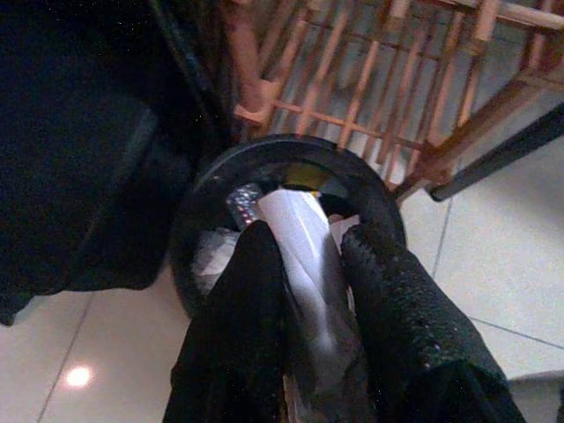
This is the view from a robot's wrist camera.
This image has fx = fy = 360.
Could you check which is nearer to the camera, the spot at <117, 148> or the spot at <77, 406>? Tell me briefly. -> I'd say the spot at <117, 148>.
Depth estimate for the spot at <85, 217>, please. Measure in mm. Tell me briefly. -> Maybe 409 millimeters.
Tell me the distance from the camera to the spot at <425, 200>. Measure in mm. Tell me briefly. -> Maybe 668 millimeters.
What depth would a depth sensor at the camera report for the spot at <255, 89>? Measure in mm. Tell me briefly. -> It's about 377 millimeters away.
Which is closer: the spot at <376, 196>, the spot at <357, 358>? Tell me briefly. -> Going with the spot at <357, 358>.
